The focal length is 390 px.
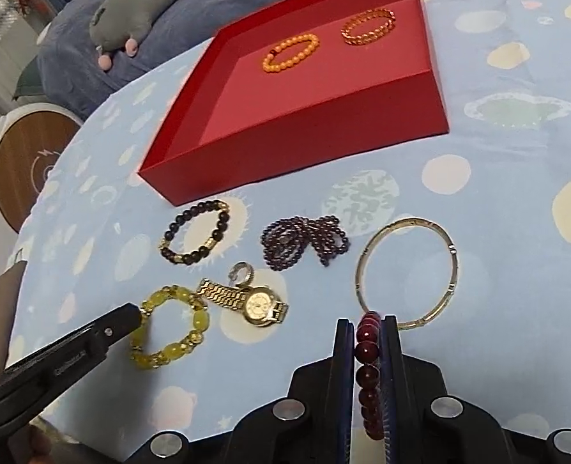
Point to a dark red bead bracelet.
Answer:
(368,380)

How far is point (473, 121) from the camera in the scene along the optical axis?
22.5 cm

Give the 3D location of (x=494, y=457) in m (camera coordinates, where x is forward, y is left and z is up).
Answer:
(0.051, -0.032, -0.038)

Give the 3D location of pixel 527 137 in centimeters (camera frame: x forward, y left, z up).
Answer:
(19.7, -14.0, 5.7)

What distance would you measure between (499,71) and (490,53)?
1.07 inches

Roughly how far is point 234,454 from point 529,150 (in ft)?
0.706

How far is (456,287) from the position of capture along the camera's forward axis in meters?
0.175

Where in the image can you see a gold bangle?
(406, 271)

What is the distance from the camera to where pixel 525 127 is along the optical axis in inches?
7.93

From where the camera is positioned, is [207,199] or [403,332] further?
[207,199]

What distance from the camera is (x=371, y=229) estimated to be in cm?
22.1

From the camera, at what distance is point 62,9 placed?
1268 millimetres

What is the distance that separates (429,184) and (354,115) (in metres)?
0.062

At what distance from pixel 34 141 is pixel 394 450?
136.7cm

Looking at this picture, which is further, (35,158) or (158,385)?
(35,158)

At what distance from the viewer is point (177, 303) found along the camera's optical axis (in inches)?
10.76

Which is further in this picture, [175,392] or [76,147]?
[76,147]

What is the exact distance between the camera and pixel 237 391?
0.209 metres

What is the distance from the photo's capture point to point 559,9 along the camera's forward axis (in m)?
0.245
